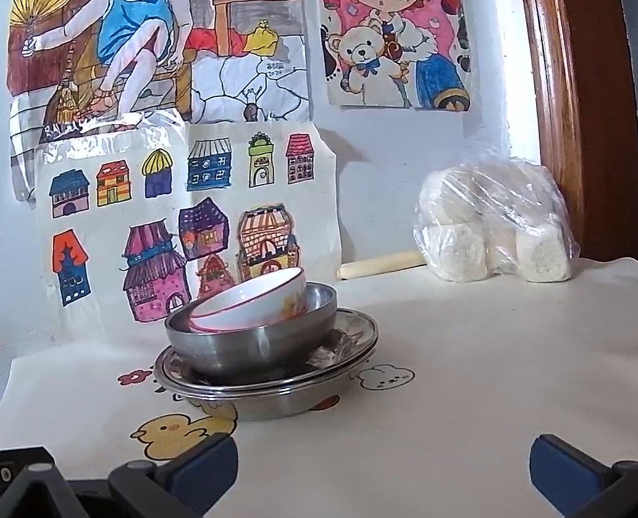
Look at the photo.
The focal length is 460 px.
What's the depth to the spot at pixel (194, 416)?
Around 29.3 centimeters.
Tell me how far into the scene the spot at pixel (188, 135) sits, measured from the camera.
Around 50.9 centimeters.
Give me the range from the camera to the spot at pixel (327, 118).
Around 58.7 centimeters.
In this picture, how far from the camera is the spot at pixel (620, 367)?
Around 26.7 centimeters.
